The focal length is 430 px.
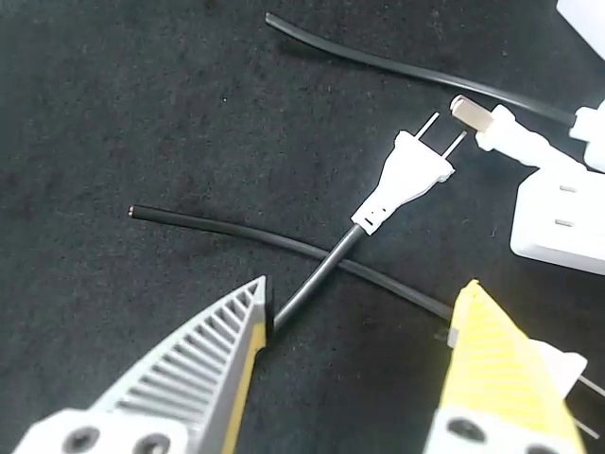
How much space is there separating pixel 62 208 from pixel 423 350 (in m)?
0.155

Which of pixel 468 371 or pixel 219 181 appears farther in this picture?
pixel 219 181

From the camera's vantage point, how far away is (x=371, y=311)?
0.516 feet

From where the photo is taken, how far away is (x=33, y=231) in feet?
0.600

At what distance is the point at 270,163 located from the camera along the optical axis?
0.573 feet

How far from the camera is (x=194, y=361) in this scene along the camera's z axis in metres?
0.094

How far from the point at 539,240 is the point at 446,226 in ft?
0.103

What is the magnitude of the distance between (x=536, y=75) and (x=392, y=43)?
57mm

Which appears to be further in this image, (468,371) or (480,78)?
(480,78)

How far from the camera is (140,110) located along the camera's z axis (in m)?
0.188

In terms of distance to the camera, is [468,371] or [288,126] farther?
[288,126]

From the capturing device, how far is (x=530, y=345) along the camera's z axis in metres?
0.099

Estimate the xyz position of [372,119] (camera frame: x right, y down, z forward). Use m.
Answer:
(0.032, -0.041, 0.172)

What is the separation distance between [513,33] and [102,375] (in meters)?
0.209

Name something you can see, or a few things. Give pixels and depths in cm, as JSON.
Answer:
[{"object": "white outlet block", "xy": [558, 209], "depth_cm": 13.7}]

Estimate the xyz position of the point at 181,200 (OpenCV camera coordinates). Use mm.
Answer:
(-45, -9, 177)

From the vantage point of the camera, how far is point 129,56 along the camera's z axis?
0.194 m

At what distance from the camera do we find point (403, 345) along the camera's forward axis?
0.153 metres
